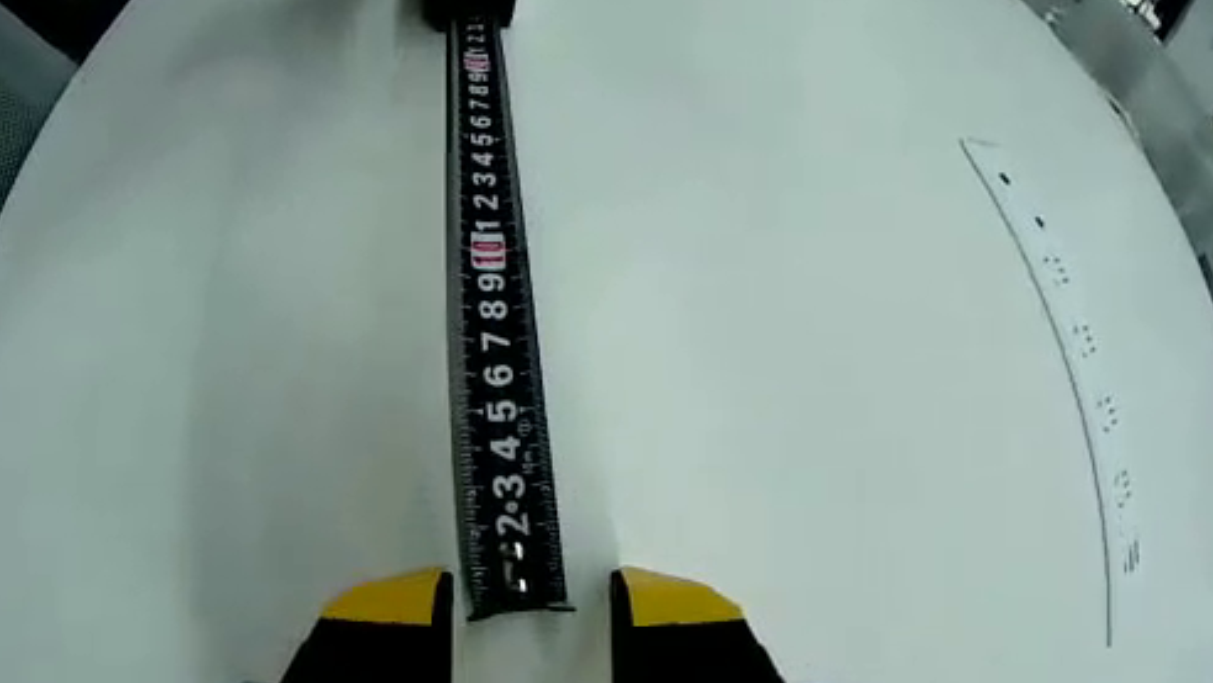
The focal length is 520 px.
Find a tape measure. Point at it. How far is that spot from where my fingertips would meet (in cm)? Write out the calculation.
Where the fingertips would meet: pixel (556, 566), depth ≈ 12.5 cm
Tape measure: pixel (511, 546), depth ≈ 11.9 cm
Ahead = object depth − fingertip depth = 11.9 − 12.5 = -0.6 cm
Right of the fingertips ≈ -1.1 cm
Down from the fingertips ≈ -0.9 cm
Total distance = √(ahead² + right² + down²) = √((-0.6)² + (-1.1)² + (-0.9)²) = 1.5 cm
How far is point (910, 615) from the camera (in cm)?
12.2
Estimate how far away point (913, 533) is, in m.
0.133
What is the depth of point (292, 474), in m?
0.138
